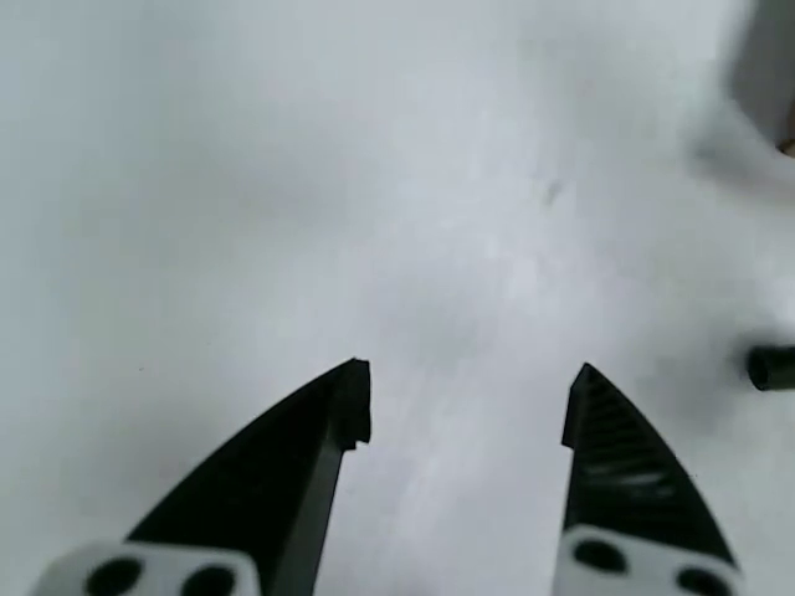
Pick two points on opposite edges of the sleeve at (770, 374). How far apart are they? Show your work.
Real span ≈ 1.9 cm
Edge pixels: (770, 345), (770, 390)
Span in pixels = 390 − 345 = 45 px
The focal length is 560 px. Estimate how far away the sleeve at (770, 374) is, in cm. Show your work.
Distance from the camera = focal length × real span ÷ span in pixels = 560 × 1.9 ÷ 45 = 23.6 cm
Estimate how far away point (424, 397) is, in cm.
24.8
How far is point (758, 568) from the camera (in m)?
0.230
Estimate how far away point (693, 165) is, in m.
0.252
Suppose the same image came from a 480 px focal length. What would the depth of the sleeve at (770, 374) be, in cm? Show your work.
Distance from the camera = focal length × real span ÷ span in pixels = 480 × 1.9 ÷ 45 = 20.3 cm
